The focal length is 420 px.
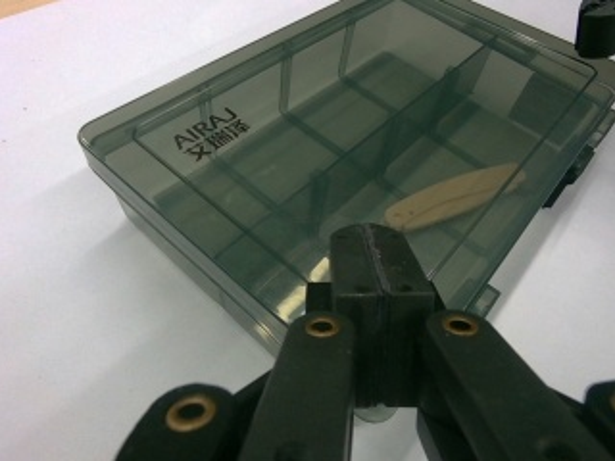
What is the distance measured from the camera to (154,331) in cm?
14.6

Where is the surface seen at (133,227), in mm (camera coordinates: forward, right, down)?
(168, -69, -1)

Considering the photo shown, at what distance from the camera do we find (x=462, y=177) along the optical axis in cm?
20.3

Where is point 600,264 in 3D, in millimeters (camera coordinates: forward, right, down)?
(191, 140, 16)

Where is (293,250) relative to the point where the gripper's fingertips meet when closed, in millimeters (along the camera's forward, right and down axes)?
(58, -22, 2)

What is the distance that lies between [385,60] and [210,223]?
157 mm

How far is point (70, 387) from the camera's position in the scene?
0.133 m

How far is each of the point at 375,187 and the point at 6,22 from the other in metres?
0.215

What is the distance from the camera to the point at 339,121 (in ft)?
0.712

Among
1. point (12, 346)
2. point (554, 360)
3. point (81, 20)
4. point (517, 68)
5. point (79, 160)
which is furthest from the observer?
point (81, 20)

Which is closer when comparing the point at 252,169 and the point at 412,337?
the point at 412,337

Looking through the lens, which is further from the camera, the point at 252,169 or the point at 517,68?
the point at 517,68

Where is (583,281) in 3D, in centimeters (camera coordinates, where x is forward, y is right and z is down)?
(18.3, 12.6, 2.3)

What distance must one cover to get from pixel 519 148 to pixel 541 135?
0.56 inches

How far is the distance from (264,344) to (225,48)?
18.0 cm

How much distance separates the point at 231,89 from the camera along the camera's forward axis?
0.186 meters

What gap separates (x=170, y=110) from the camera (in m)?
0.168

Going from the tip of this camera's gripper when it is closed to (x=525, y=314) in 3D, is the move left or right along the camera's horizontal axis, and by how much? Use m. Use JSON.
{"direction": "right", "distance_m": 0.075}

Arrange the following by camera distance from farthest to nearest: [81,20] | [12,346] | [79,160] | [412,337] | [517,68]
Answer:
[81,20] → [517,68] → [79,160] → [12,346] → [412,337]

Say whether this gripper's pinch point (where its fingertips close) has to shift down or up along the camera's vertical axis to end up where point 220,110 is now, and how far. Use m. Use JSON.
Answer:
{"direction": "up", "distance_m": 0.061}

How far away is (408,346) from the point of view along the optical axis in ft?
0.241

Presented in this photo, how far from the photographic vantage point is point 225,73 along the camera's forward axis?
17.7 cm

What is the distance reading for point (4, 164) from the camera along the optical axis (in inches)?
6.94

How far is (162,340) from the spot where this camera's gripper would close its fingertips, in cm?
8.0

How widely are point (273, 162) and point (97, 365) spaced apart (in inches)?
4.27

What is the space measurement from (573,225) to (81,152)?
23.5 cm

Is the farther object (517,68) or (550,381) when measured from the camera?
(517,68)
